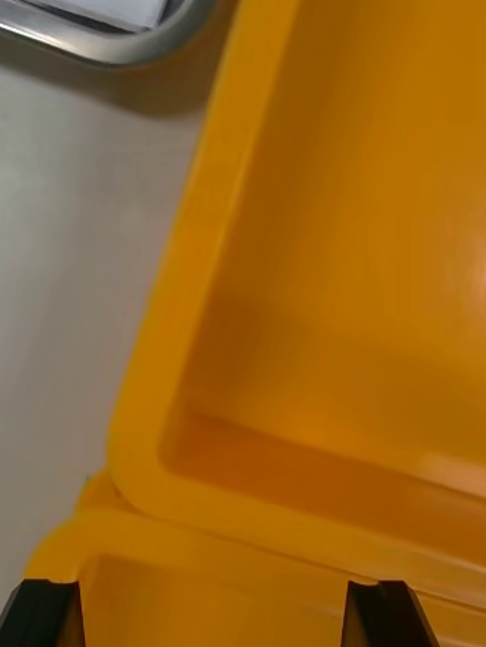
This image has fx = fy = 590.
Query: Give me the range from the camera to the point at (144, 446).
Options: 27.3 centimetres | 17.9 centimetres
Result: 17.9 centimetres
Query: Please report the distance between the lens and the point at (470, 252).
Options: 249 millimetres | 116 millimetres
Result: 249 millimetres
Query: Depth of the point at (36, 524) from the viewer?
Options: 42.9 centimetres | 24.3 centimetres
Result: 24.3 centimetres
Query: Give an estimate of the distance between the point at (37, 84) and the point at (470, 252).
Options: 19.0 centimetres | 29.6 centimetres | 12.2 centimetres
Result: 19.0 centimetres
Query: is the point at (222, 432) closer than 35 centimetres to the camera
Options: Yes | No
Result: Yes
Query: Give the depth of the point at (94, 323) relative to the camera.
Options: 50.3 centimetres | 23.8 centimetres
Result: 23.8 centimetres
